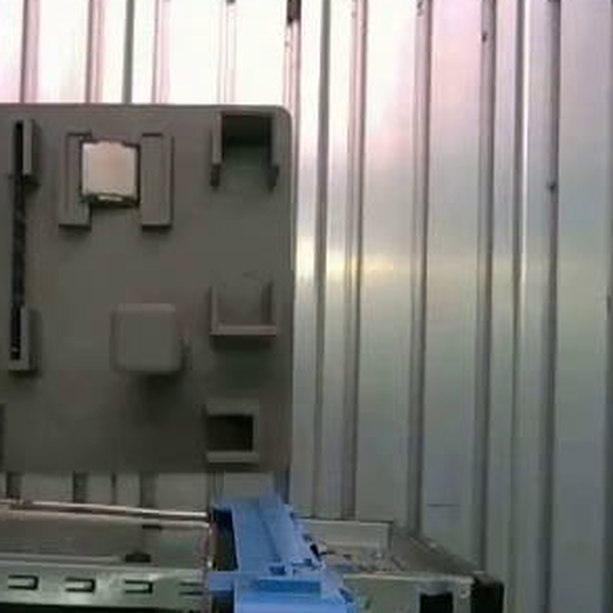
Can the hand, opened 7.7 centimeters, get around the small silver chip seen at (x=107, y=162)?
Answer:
Yes
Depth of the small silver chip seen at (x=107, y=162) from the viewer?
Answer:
48.2 centimeters
